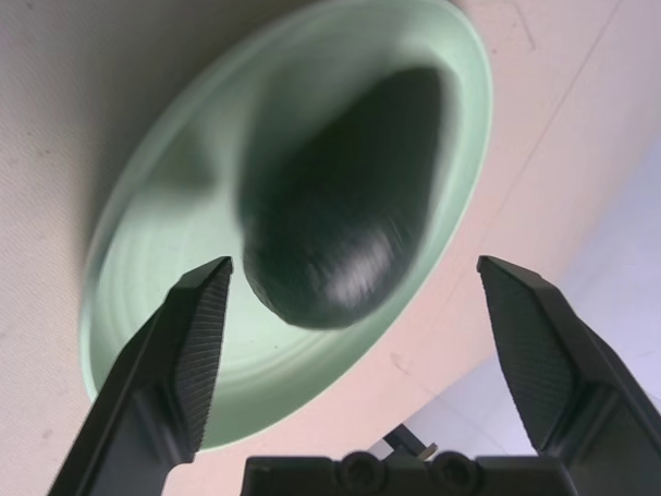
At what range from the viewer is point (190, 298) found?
95 millimetres

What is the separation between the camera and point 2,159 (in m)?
0.101

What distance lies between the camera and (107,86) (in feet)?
0.352

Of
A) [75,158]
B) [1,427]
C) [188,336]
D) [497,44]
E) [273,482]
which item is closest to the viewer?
[273,482]

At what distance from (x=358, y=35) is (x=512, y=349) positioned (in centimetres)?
10.1

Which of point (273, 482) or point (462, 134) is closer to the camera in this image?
point (273, 482)

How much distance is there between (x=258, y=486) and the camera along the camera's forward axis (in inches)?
2.42

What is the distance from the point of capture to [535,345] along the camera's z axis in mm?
96

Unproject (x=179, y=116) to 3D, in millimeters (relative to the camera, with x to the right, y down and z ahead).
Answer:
(-43, -38, 121)

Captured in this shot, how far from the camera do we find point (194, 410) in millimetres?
84

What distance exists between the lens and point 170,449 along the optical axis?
79mm

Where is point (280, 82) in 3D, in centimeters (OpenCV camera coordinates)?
(-1.5, -5.1, 13.1)

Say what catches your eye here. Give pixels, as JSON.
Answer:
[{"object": "dark green pear-shaped toy avocado", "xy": [342, 203]}, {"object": "round mint green plastic plate", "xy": [139, 313]}]

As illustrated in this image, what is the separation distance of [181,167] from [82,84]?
34 mm

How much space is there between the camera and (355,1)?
123 millimetres

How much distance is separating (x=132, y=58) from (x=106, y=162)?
0.029 meters

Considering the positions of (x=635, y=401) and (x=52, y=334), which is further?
(x=52, y=334)

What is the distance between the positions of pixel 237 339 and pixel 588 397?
0.481 ft
